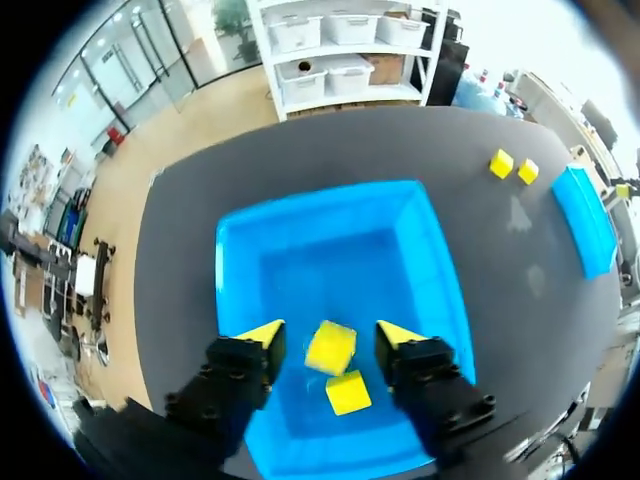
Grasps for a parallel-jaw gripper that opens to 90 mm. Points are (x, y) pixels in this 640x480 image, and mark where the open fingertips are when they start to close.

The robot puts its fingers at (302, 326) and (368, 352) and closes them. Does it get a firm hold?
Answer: Yes

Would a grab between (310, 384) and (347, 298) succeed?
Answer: Yes

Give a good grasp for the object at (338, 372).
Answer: [[303, 334], [363, 354]]

